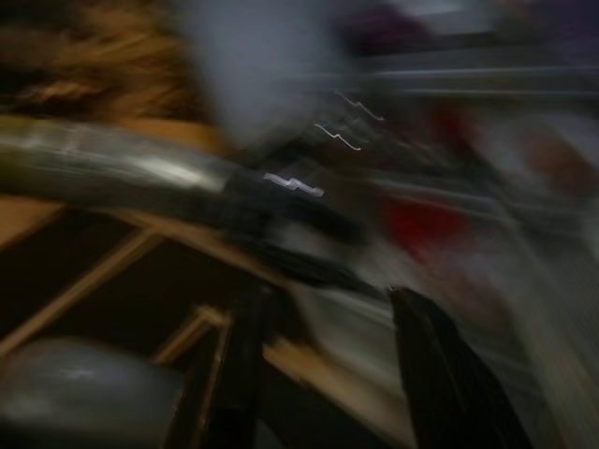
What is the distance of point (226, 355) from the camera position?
76mm

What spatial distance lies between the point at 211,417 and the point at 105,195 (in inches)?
9.89

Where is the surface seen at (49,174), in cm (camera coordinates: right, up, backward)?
(-18.1, 3.3, -27.4)

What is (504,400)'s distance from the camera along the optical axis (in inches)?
2.75

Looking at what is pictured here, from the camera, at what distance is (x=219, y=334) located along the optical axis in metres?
0.081

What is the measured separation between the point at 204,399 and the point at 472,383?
0.050 m

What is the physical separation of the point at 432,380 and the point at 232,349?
42mm

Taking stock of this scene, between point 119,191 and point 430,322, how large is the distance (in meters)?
0.247

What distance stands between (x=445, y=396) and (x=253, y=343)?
3.9cm

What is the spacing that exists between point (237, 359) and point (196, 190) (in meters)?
0.190

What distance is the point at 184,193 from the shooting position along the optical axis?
25.3 cm

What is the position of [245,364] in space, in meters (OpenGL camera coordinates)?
(-0.011, -0.029, -0.075)

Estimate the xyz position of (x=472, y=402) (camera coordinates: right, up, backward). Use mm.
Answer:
(31, -33, -69)

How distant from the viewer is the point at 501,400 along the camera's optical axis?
0.070 metres

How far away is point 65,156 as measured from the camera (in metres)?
0.271

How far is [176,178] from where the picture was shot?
0.253 m

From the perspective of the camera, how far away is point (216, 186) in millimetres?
252

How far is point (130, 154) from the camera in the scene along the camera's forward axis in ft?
0.880
